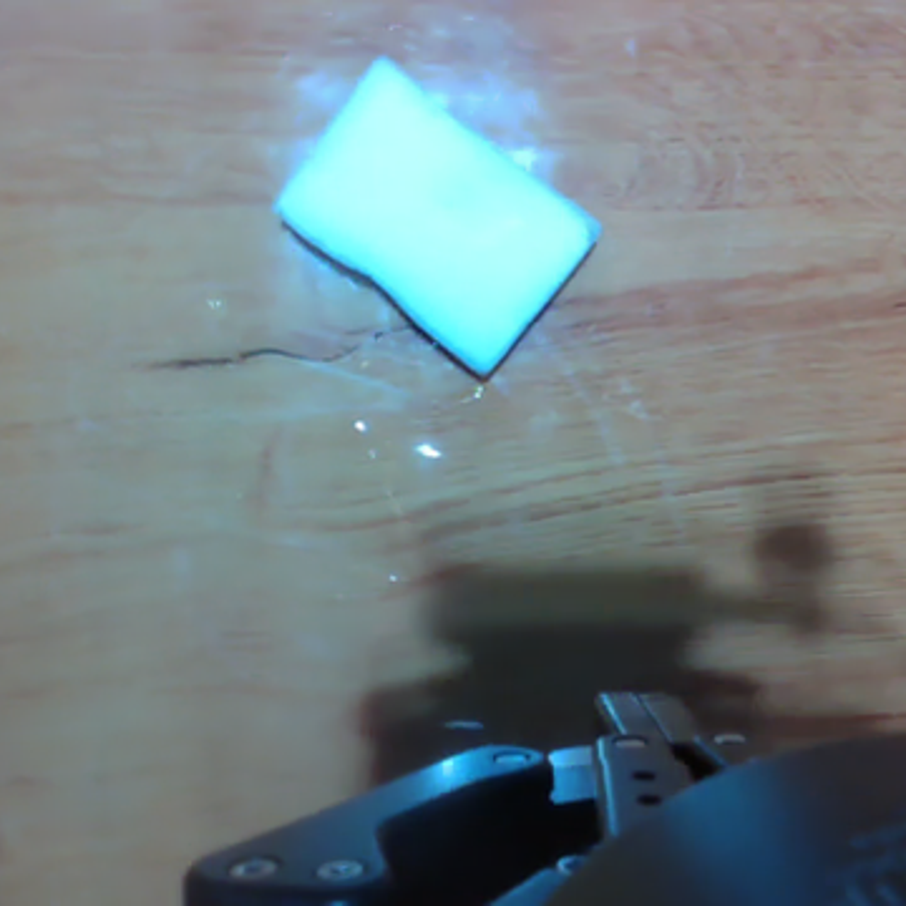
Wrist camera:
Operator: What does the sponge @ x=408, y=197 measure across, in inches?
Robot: 2.4 inches
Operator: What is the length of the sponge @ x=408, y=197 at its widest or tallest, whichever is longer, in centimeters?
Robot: 9.4 centimeters
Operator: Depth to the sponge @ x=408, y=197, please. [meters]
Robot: 0.389 meters
